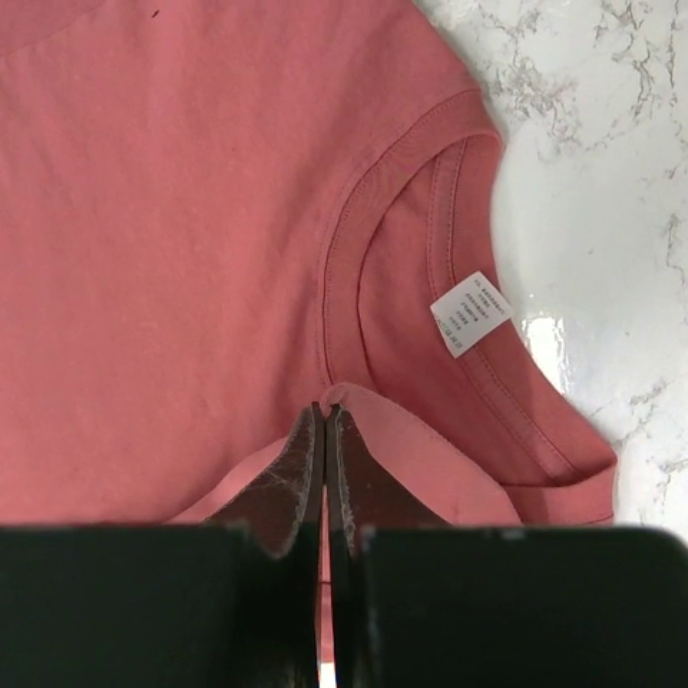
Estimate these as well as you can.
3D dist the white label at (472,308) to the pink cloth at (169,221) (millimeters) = 158
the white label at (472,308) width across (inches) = 1.2
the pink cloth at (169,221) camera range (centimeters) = 28.7
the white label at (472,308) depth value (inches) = 9.9
